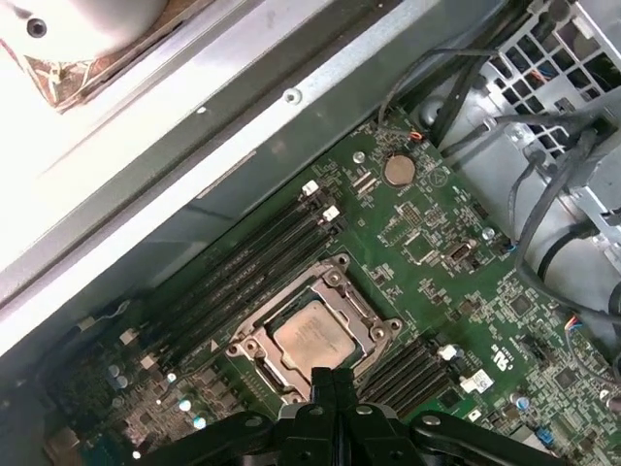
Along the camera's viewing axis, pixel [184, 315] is 25.4 cm out.
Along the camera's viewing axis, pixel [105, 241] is 10.7 cm out.
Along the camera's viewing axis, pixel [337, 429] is 10.7 cm out.
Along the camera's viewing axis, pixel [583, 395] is 25.8 cm out.
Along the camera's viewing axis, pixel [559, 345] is 25.8 cm out.
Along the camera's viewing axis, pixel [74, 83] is 27.2 cm out.
